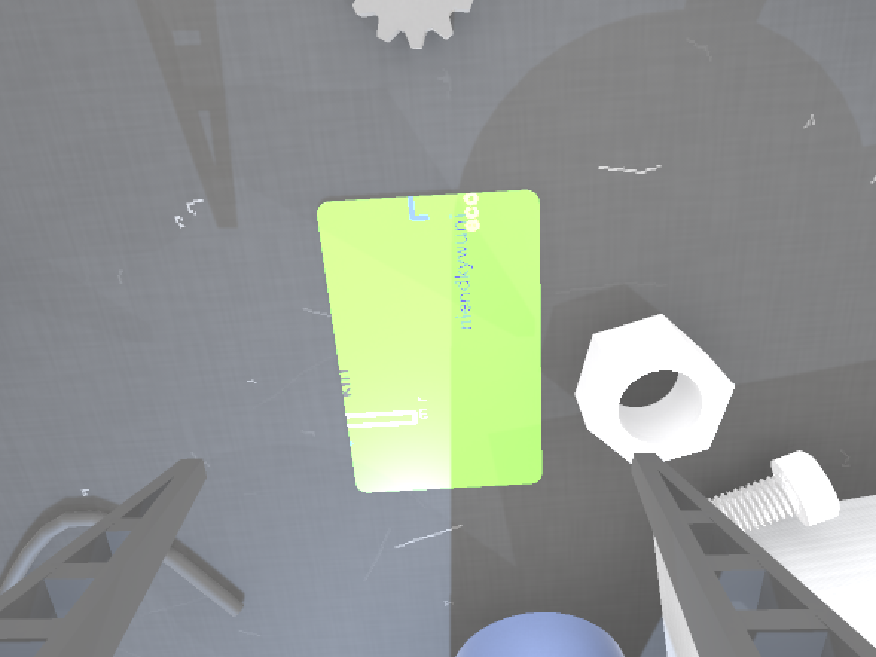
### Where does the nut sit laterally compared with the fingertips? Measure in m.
right by 0.064

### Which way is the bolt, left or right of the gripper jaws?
right

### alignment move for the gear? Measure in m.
right by 0.001, up by 0.092

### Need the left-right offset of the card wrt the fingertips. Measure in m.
right by 0.003

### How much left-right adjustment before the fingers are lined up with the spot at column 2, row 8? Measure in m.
left by 0.089

